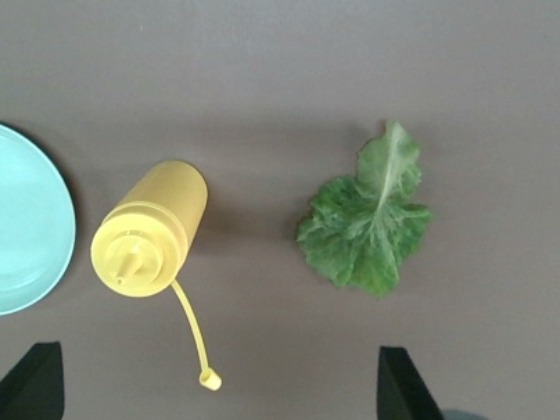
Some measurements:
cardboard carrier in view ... No.
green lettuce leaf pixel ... (369, 221)
